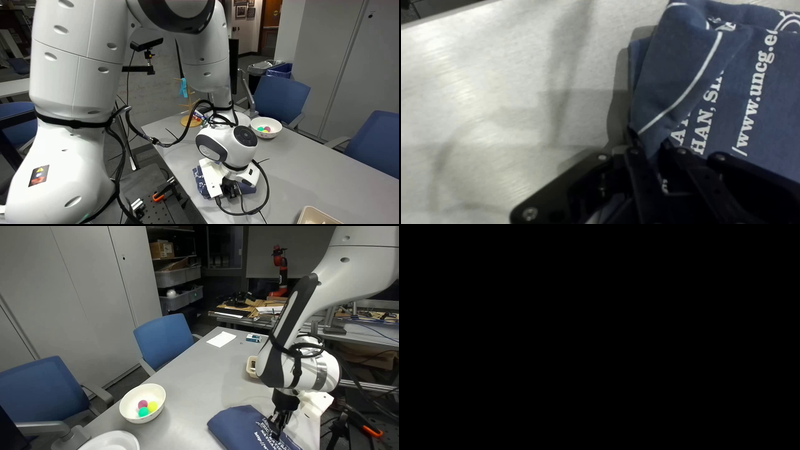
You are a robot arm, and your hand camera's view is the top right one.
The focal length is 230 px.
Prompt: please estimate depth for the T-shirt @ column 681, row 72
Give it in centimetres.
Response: Roughly 14.7 cm.

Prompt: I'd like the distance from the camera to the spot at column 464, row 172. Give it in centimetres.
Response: The spot at column 464, row 172 sits about 15.6 cm away.

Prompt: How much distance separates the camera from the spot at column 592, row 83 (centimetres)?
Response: Around 16.5 cm.

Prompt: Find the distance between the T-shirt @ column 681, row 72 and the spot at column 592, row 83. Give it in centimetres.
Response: About 6.1 cm apart.

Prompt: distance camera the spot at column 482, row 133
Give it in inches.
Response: Close to 6.0 in.

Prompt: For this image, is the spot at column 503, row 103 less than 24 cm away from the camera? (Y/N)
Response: Y

